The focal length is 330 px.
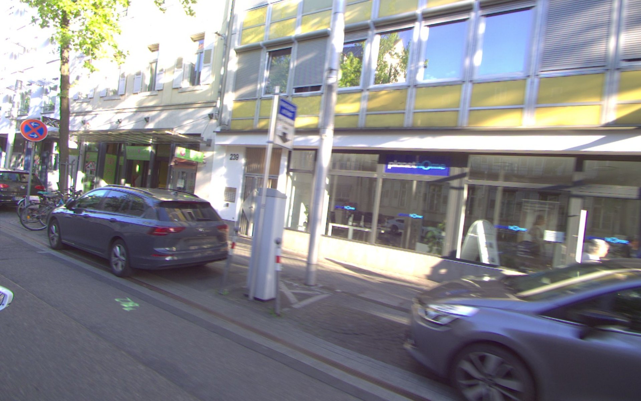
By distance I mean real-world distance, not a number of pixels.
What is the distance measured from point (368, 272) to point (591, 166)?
18.8 ft

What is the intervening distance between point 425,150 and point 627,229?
6.16m

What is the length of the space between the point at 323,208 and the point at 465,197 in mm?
3682

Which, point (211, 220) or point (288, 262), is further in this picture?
point (288, 262)

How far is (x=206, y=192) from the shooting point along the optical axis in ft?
40.0

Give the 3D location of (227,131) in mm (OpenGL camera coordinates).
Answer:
(-3348, 2675, -11685)

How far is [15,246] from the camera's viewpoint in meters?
6.74

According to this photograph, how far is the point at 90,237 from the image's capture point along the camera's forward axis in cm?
598

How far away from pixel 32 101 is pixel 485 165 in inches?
1061

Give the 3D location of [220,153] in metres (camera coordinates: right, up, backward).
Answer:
(-3.69, 1.95, -11.92)

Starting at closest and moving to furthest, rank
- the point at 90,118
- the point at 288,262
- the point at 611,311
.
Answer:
1. the point at 611,311
2. the point at 288,262
3. the point at 90,118

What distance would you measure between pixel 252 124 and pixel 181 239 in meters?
6.74

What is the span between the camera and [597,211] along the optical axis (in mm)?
10364

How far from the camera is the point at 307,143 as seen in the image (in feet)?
31.6

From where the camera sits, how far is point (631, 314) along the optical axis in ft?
11.7

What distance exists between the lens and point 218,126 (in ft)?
39.4

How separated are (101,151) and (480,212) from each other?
58.6ft

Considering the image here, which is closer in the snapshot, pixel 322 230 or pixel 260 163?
pixel 322 230

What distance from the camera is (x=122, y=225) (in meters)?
5.51

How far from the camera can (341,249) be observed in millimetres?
9259

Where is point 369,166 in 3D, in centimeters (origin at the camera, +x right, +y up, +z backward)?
(179, 156, -1247)

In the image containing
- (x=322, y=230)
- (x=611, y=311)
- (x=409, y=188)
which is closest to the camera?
(x=611, y=311)
